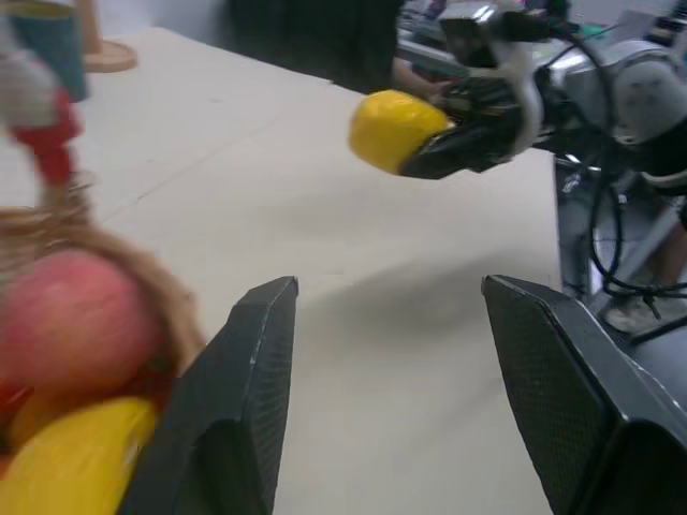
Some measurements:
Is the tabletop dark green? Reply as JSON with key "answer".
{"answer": "no"}
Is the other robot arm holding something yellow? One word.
Yes
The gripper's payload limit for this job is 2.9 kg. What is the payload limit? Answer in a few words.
2.9 kg
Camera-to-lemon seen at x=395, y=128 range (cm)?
27.7 cm
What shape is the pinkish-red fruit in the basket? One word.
Round
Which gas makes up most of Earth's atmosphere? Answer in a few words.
Nitrogen gas
